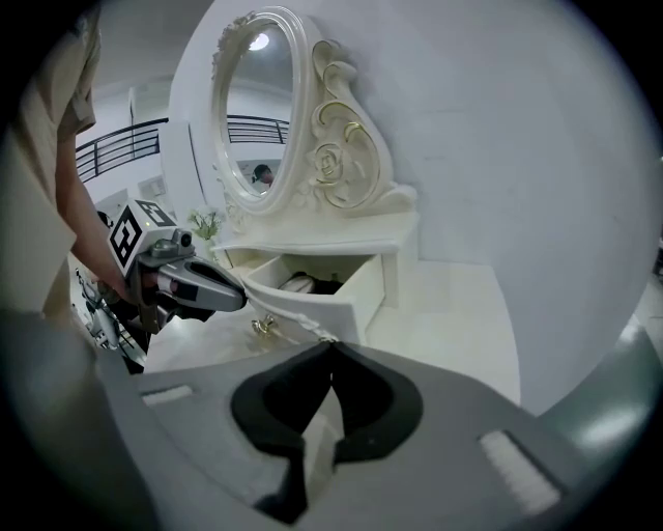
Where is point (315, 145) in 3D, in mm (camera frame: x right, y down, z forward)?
(-34, -217, 247)

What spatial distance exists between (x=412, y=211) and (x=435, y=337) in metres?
0.17

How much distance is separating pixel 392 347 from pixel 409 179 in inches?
9.32

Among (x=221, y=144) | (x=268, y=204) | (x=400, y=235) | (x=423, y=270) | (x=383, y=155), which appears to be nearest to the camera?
(x=400, y=235)

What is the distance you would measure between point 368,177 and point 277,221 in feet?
0.93

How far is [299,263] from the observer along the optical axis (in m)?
0.23

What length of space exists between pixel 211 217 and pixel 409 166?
2.511 feet

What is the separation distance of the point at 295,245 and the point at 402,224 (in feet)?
0.41

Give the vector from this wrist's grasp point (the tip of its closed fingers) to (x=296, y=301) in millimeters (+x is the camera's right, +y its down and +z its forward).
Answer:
(-20, -25, 5)

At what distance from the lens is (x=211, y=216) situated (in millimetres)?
579

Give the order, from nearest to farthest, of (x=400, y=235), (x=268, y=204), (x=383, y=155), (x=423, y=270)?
1. (x=400, y=235)
2. (x=383, y=155)
3. (x=423, y=270)
4. (x=268, y=204)

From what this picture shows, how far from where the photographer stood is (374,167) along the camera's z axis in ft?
0.67

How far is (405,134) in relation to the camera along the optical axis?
18.3 cm

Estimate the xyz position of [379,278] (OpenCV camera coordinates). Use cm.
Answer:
(4.8, 1.6, 15.7)

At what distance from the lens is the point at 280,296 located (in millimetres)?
118

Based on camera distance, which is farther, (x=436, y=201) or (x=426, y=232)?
(x=426, y=232)

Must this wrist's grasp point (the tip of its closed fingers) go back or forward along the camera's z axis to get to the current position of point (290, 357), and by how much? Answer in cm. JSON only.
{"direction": "back", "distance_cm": 2.5}

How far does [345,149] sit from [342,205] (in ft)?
0.31

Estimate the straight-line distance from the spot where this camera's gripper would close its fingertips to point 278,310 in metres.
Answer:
0.04

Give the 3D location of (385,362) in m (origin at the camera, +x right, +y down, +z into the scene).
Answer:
(0.028, 0.054, 0.074)

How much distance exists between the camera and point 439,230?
22.2 cm

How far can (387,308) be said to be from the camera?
0.18 m

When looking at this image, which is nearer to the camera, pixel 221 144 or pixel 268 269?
pixel 268 269

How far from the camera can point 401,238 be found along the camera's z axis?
12.5 centimetres

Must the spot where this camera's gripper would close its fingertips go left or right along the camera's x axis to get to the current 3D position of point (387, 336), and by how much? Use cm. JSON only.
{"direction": "right", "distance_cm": 6.1}

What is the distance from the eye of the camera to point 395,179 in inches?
8.94
